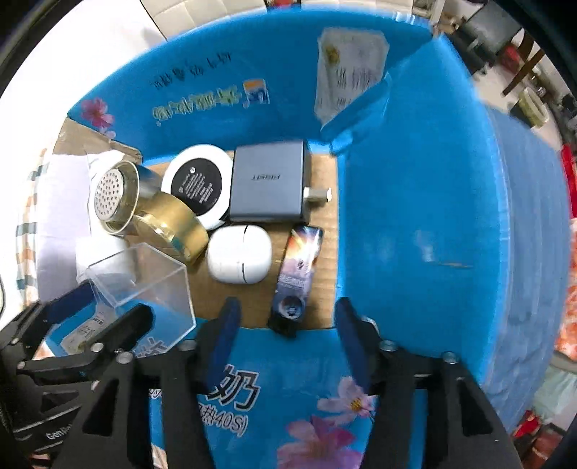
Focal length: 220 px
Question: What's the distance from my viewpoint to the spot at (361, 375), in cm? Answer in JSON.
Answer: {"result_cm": 7.2}

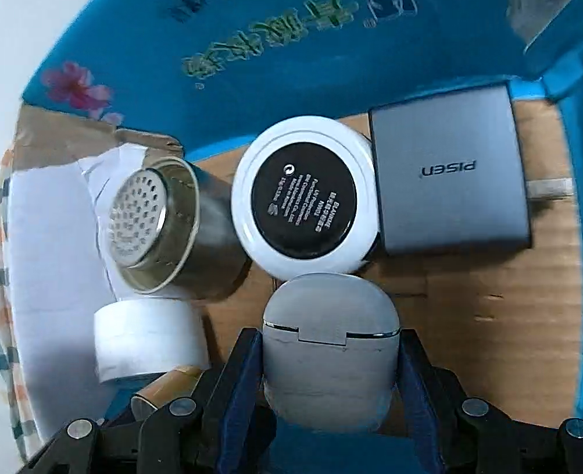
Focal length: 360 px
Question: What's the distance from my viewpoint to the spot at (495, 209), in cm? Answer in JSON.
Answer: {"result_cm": 10.0}

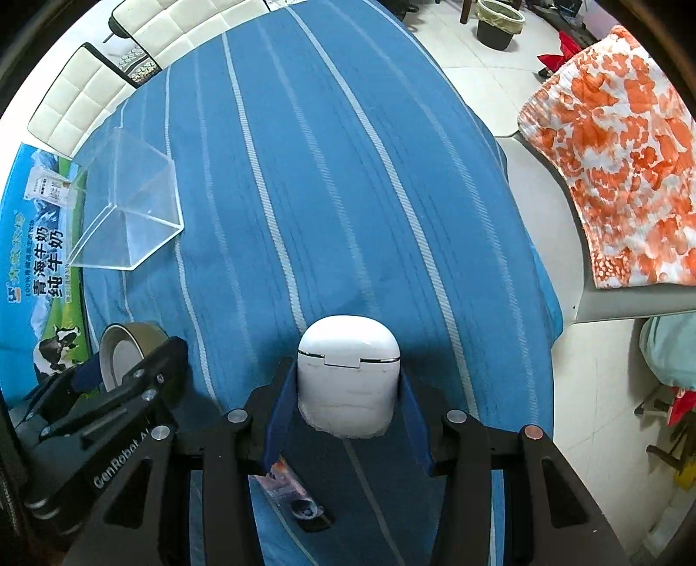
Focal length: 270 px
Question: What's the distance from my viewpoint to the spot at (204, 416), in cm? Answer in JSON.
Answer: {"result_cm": 13.5}

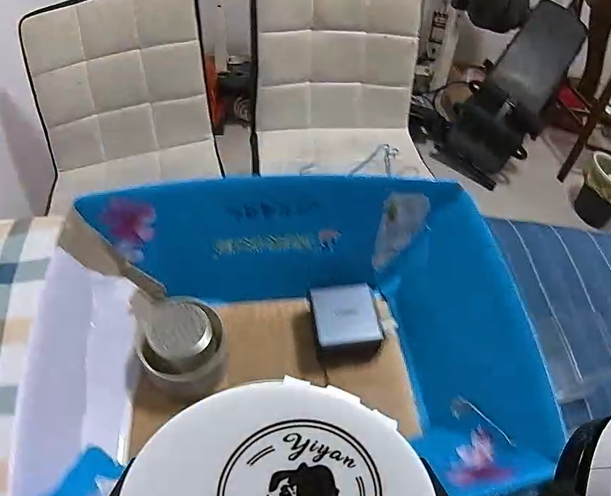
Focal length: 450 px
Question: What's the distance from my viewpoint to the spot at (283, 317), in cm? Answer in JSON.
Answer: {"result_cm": 41.0}

